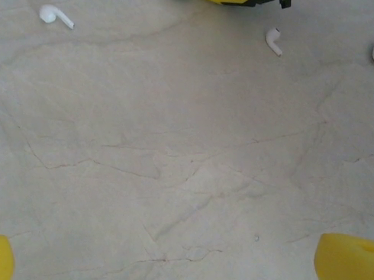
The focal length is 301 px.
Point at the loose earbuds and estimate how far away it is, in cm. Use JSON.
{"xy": [55, 15], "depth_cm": 28.3}
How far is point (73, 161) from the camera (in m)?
0.248
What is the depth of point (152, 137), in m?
0.274
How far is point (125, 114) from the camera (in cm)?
27.5
